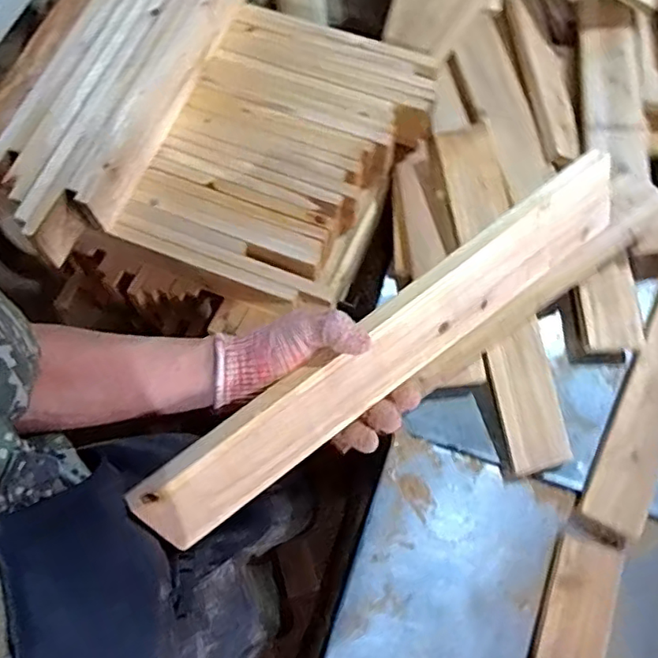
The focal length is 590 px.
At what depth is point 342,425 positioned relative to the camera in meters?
0.514

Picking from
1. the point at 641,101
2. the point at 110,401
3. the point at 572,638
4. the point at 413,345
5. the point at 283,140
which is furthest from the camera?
the point at 641,101

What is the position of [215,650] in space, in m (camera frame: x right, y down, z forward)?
(-0.106, 0.302, 0.533)

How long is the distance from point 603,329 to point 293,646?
36.48 inches

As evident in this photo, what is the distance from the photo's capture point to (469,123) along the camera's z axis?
892mm

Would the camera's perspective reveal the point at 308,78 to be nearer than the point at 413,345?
No

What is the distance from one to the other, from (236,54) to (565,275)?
1.865 ft

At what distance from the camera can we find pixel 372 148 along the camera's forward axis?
83.5 cm

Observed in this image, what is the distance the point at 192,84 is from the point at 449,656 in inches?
32.92

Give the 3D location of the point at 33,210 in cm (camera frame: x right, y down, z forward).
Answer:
(-35.0, -14.1, 69.0)

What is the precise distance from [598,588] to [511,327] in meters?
0.350

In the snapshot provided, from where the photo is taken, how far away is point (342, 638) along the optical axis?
730 millimetres

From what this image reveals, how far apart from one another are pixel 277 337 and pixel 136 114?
1.461ft

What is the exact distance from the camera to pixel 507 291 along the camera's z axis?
1.806ft

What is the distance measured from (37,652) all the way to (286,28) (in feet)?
2.920

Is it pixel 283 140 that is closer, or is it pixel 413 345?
pixel 413 345

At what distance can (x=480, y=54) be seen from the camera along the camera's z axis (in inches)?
37.78

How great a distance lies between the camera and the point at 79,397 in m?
0.443

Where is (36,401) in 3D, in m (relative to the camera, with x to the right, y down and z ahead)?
(-0.220, 0.055, 0.431)

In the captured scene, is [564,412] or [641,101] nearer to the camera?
[564,412]

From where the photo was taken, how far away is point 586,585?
2.442 feet

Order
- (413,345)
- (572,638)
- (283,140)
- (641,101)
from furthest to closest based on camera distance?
(641,101) > (283,140) > (572,638) > (413,345)

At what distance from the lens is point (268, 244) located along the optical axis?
0.769m
